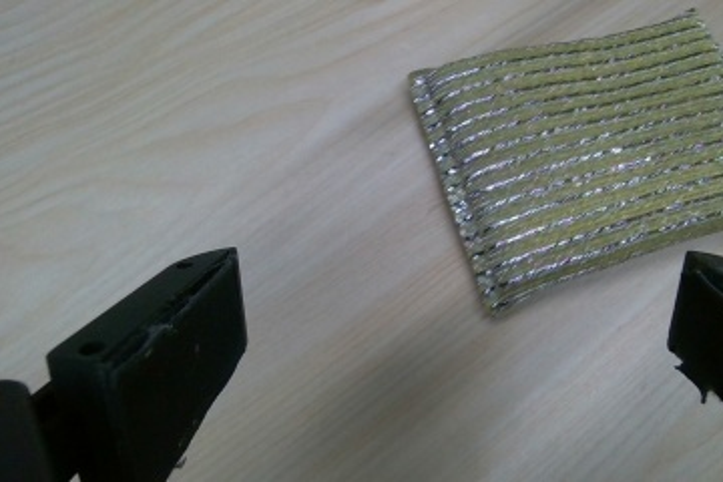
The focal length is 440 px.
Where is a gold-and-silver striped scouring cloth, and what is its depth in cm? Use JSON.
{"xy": [599, 137], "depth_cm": 15.6}
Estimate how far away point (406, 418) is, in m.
0.139
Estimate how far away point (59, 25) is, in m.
0.167
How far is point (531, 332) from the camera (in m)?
0.150
